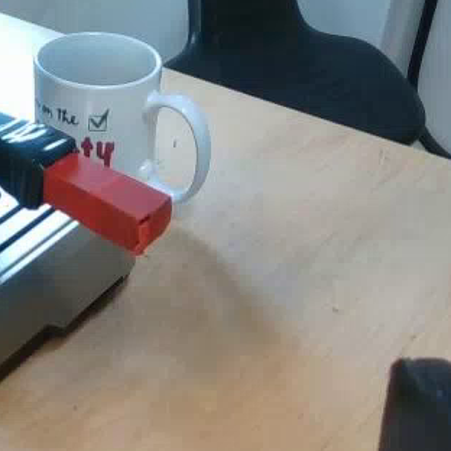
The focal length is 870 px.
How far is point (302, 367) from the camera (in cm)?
47.2
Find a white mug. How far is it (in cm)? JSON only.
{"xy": [109, 101], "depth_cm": 52.6}
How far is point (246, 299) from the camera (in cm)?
51.5
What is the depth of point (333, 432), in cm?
43.6
